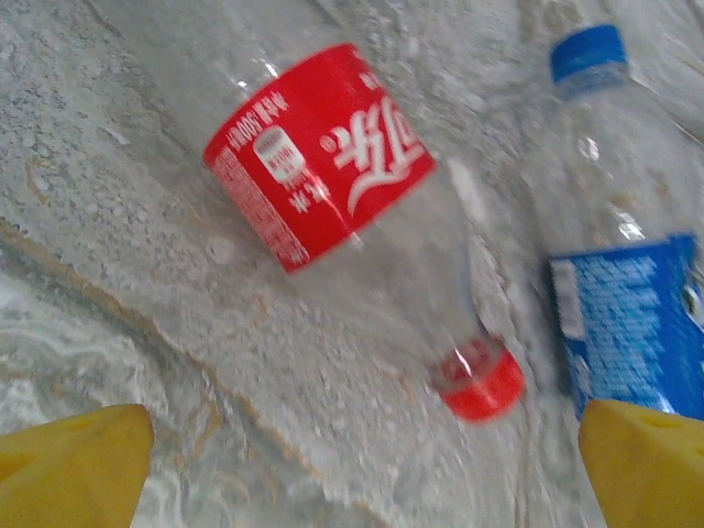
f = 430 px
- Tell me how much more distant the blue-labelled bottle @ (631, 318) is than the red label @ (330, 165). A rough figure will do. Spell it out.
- fifty-three millimetres
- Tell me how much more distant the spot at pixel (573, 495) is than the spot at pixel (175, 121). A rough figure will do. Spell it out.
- fifty-two millimetres
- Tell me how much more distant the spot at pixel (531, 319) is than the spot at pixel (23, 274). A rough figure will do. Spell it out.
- seventy millimetres
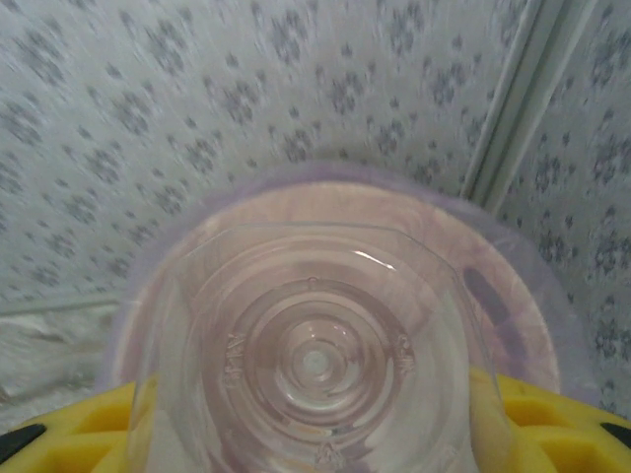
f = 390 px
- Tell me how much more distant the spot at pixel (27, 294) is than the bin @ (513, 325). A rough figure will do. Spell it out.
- three hundred seventy-one millimetres
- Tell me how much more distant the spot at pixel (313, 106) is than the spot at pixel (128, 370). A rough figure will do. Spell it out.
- two hundred five millimetres
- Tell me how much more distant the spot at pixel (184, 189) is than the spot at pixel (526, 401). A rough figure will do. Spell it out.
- four hundred twenty-five millimetres
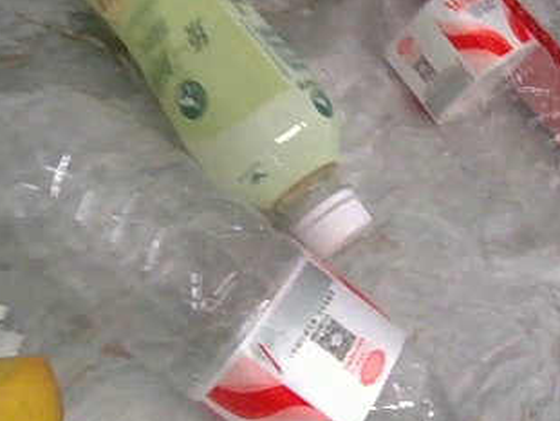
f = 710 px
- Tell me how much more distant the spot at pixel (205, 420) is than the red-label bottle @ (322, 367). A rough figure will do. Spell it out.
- forty-five millimetres
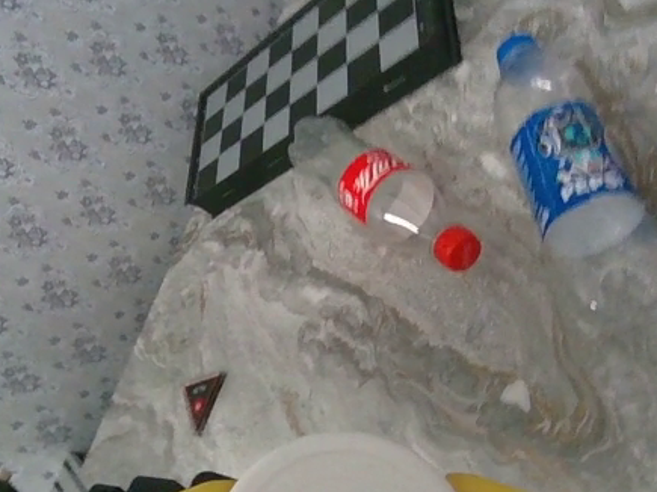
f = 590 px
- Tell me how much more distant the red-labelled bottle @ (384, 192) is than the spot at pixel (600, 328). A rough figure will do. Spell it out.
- ninety-seven millimetres
